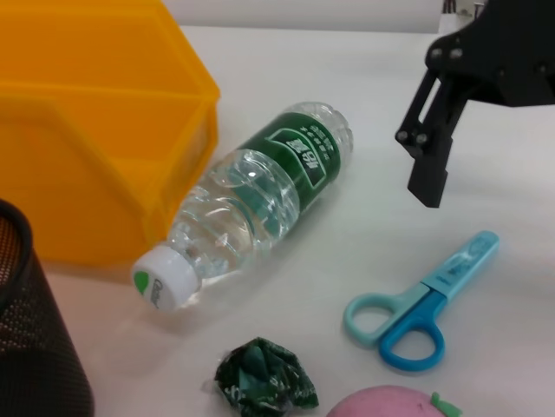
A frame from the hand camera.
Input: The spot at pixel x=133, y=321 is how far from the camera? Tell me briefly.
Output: 28.9 cm.
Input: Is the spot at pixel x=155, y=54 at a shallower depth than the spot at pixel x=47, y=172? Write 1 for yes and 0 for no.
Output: 0
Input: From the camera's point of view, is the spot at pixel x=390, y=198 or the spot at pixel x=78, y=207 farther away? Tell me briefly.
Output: The spot at pixel x=390, y=198 lies farther out.
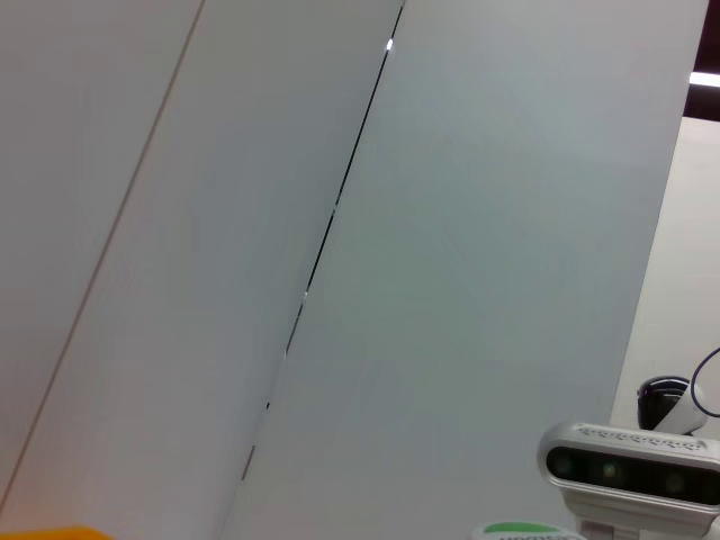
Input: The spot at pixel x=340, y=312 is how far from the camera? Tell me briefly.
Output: 88.2 cm.
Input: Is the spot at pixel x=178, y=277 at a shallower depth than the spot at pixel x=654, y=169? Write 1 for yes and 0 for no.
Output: 1
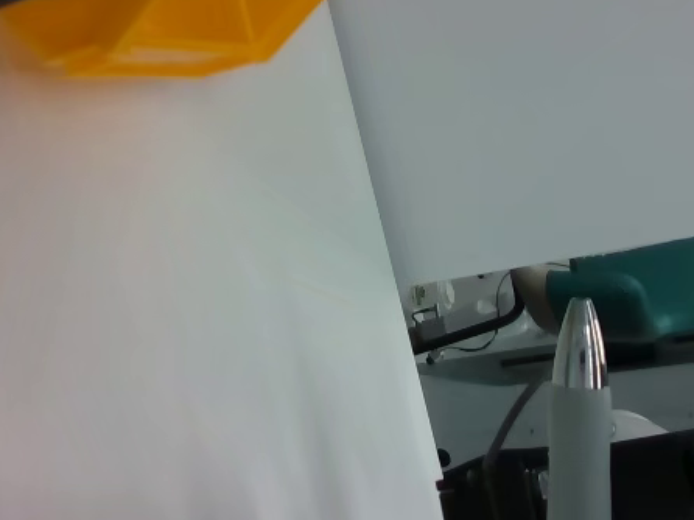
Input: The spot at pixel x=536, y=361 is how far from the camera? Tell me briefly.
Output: 208.1 cm.
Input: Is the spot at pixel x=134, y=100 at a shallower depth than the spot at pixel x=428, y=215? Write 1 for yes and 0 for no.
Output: 1
